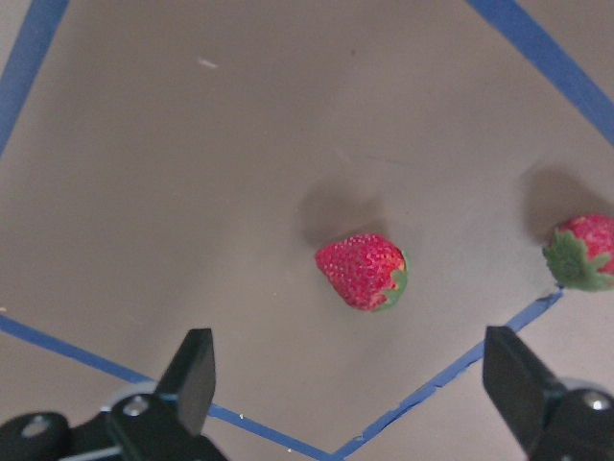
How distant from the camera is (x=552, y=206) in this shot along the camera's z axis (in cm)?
19.2

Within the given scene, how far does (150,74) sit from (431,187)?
0.12 meters

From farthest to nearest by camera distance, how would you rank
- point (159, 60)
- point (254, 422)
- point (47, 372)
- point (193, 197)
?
point (254, 422) > point (47, 372) > point (193, 197) > point (159, 60)

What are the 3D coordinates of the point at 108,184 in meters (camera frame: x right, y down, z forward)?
(-0.083, -0.018, 0.180)

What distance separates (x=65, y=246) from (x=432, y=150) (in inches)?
6.32

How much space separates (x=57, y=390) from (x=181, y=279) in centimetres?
11.0

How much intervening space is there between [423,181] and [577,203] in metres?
0.07

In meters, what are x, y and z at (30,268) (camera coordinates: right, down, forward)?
(-0.128, 0.018, 0.201)

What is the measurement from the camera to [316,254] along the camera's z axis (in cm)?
19.8

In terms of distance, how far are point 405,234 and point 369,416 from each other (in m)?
0.13

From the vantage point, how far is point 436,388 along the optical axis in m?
0.25

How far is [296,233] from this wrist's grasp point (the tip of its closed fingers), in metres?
0.06

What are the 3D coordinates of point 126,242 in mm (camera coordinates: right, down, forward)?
(-82, 6, 195)

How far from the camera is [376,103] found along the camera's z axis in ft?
0.54

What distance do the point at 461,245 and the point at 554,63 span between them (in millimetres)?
81

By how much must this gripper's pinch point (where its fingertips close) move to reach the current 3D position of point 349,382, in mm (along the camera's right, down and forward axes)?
(8, 46, 89)

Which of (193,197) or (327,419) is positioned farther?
(327,419)

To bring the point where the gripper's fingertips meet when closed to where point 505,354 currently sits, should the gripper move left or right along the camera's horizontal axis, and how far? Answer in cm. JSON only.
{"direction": "right", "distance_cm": 4.2}

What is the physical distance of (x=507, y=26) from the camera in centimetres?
15.3

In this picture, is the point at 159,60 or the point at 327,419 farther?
the point at 327,419

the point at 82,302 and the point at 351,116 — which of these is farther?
the point at 82,302

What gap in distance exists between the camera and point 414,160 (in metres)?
0.18

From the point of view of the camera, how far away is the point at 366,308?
0.603 feet

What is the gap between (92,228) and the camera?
0.19 m

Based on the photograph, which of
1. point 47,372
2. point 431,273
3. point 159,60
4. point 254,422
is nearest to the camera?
point 159,60

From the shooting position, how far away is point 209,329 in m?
0.14

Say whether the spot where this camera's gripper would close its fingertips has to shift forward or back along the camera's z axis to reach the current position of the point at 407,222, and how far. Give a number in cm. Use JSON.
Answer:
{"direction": "forward", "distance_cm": 3.5}
